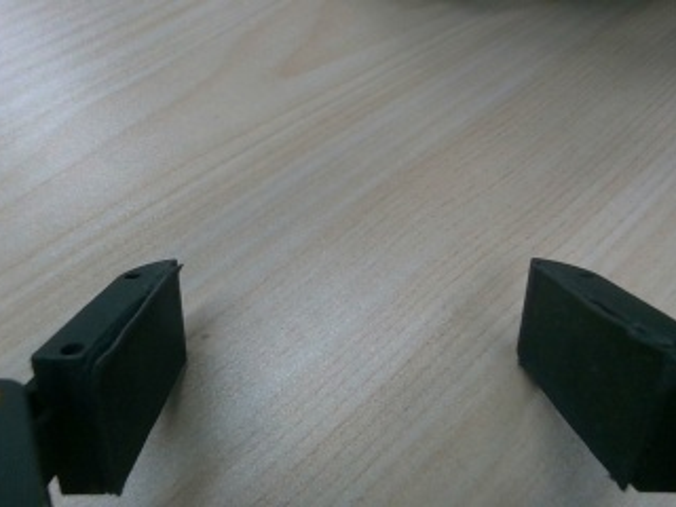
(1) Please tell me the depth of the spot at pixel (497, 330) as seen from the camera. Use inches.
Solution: 4.4 inches
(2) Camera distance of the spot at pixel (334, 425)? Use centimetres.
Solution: 9.8 centimetres
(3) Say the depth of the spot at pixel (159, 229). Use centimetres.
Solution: 12.0 centimetres
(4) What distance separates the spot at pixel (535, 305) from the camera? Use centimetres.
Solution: 8.6 centimetres
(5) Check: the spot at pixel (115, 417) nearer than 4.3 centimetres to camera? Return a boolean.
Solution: False
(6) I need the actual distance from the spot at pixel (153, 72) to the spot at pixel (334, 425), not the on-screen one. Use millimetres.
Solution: 125 millimetres
